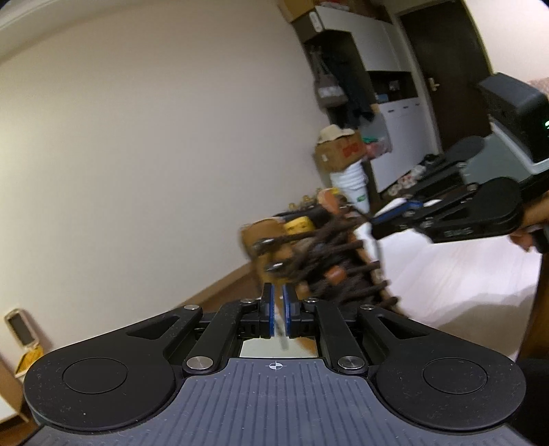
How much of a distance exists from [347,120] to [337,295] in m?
2.480

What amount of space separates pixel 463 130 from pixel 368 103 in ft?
5.302

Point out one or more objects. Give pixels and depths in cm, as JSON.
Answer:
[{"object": "cardboard box", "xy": [339, 151], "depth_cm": 202.3}]

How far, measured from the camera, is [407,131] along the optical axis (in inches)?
98.22

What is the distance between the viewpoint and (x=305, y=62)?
209.0 centimetres

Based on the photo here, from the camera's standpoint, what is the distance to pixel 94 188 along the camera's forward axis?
1.345m

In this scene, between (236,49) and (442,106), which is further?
(442,106)

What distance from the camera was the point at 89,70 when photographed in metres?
1.153

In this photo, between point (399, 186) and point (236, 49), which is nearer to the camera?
point (236, 49)

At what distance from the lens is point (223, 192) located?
6.121 ft

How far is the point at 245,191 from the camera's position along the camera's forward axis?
1957mm

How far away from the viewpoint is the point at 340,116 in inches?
92.12

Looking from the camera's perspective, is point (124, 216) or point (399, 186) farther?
point (399, 186)

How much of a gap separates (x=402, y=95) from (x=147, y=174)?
3139 millimetres

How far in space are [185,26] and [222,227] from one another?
1.654 meters

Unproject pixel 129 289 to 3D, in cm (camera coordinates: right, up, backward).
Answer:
(-102.4, -44.2, -154.7)

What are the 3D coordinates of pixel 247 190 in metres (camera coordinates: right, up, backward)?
(-0.216, 0.275, -1.972)

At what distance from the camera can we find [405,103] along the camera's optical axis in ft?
8.081
